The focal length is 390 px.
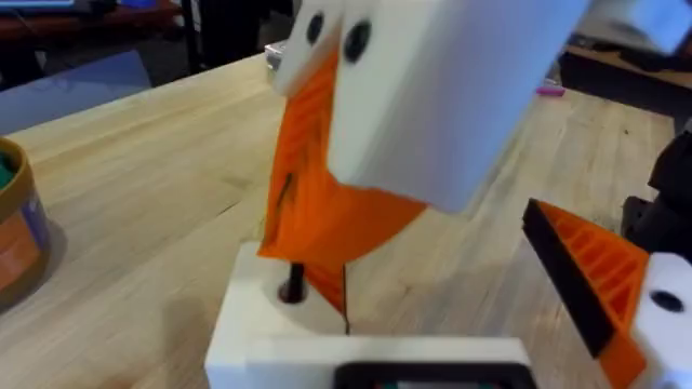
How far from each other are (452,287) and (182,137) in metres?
0.40

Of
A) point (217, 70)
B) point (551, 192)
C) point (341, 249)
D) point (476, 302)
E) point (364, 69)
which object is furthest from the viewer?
point (217, 70)

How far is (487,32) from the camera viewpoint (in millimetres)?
81

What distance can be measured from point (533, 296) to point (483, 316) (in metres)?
0.06

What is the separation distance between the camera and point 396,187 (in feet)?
0.31

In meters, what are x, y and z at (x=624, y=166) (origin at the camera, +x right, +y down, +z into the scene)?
(0.425, -0.048, 0.594)

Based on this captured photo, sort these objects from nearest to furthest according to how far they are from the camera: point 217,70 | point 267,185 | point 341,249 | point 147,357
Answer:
point 341,249 → point 147,357 → point 267,185 → point 217,70

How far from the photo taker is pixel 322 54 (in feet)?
0.47

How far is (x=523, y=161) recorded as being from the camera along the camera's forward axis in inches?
22.75

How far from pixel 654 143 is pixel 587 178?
22.5cm

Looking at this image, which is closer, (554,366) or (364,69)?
(364,69)

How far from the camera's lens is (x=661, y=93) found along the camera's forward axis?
152.1 cm

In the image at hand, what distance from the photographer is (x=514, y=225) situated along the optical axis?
1.502ft

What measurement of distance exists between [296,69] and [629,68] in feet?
6.47

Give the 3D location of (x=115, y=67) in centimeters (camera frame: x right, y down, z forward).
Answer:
(-85.7, -49.3, 148.0)

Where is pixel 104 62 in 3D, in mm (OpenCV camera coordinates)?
(-882, -504, 1454)

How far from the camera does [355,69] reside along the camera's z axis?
98mm

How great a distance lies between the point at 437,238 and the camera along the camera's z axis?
0.43 m

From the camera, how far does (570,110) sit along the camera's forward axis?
2.449 ft

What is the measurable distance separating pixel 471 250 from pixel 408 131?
0.36 meters

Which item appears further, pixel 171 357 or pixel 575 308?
pixel 171 357

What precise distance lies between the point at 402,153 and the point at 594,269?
0.197 ft

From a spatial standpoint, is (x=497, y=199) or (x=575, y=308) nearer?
(x=575, y=308)
